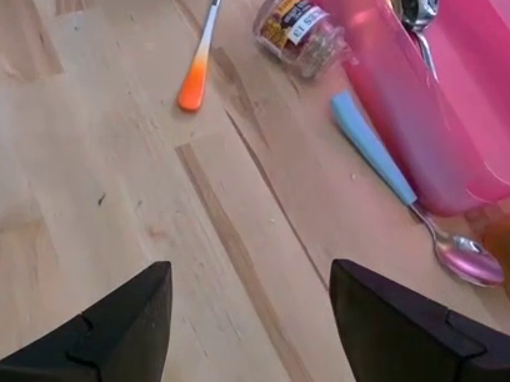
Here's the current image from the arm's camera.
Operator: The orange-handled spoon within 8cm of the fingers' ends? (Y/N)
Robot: N
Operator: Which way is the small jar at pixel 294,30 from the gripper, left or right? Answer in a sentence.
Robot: That's right.
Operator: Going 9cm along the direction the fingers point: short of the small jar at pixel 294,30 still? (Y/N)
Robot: Y
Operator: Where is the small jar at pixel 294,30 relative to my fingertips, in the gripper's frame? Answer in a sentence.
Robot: It's 3.6cm right, 7.4cm up and 19.3cm forward in the gripper's frame.
